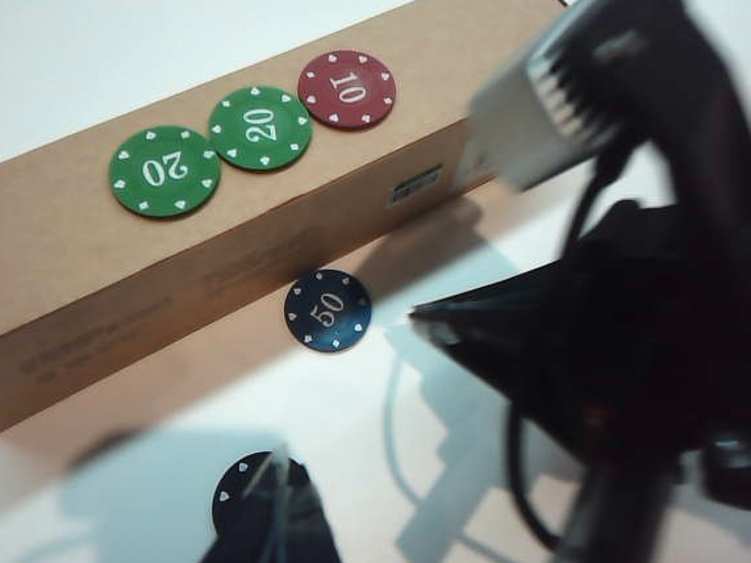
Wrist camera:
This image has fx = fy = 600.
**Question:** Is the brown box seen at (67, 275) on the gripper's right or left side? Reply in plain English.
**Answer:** To line up with the brown box seen at (67, 275), the gripper must shift left.

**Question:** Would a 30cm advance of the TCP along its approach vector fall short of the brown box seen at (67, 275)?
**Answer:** No

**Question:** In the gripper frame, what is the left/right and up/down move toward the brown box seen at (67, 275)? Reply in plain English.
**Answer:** To line the gripper up with the brown box seen at (67, 275) in its own frame, it should move 8.2cm left and 2.3cm down.

